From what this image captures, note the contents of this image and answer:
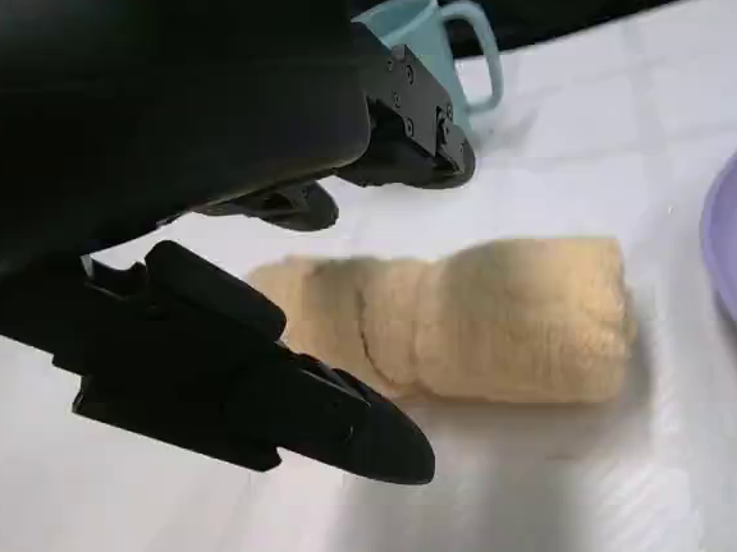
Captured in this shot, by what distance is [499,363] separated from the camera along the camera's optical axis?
17.5 centimetres

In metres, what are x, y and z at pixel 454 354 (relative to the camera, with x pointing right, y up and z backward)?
(0.031, -0.028, -0.181)

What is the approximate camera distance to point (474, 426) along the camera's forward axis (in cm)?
20.5

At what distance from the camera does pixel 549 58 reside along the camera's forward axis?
413 mm

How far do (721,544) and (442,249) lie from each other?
19.1cm

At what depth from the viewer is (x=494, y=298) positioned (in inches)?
6.93

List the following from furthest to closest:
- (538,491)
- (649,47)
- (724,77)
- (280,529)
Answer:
(649,47) > (724,77) > (280,529) > (538,491)

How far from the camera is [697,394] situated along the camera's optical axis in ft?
0.568

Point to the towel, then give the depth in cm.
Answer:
(474, 320), 17.7 cm

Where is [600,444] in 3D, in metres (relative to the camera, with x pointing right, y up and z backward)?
(0.083, -0.060, -0.176)

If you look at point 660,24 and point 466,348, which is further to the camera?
point 660,24

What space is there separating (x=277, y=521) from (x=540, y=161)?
252 mm

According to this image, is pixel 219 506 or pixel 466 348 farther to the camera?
pixel 219 506

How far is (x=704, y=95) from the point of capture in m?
0.289

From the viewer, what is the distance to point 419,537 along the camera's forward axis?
0.183 meters

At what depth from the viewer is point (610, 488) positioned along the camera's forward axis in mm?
164

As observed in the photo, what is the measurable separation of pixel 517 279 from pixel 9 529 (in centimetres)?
32.7

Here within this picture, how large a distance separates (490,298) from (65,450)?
303mm
